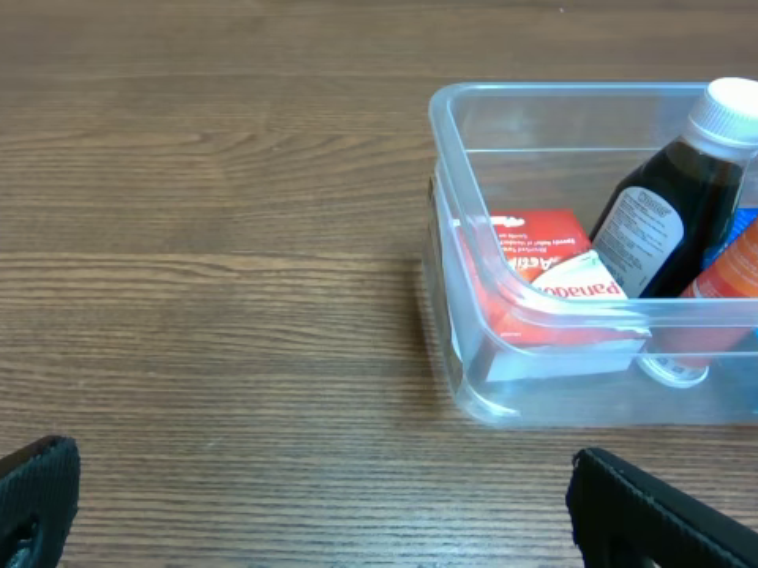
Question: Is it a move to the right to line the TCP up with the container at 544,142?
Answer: yes

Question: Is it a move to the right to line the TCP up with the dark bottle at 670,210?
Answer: yes

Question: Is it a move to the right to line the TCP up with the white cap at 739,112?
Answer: yes

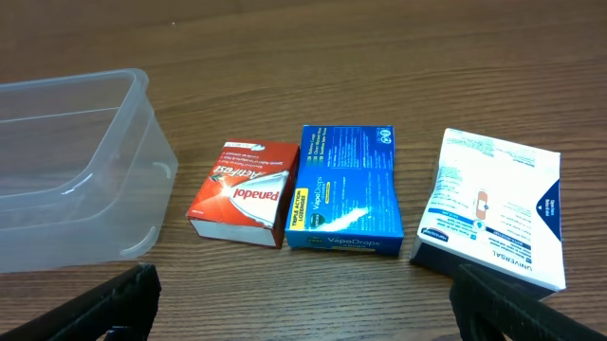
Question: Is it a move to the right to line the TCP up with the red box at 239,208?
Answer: no

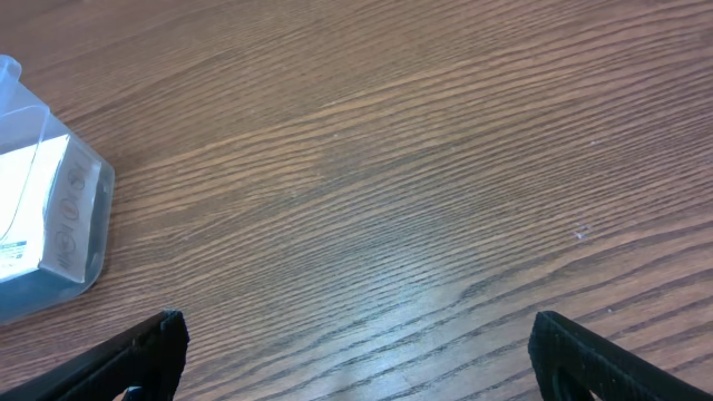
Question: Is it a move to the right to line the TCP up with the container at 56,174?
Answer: no

